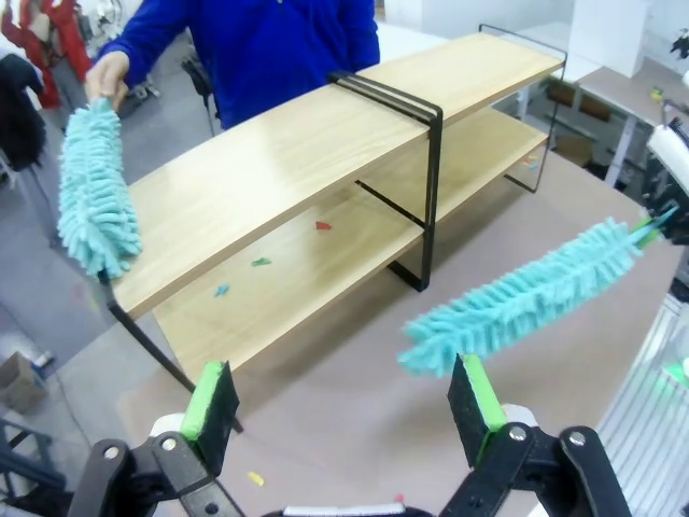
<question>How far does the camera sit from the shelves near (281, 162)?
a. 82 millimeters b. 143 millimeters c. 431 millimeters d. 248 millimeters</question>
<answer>c</answer>
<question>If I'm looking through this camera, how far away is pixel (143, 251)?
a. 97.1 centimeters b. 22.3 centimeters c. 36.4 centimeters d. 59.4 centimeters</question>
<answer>c</answer>
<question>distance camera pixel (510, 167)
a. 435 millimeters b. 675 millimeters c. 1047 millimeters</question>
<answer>b</answer>
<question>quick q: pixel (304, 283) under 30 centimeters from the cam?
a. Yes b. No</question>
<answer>b</answer>
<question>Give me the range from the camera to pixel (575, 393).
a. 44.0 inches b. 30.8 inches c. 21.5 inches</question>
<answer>c</answer>
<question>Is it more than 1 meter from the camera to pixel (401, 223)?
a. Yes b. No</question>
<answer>b</answer>
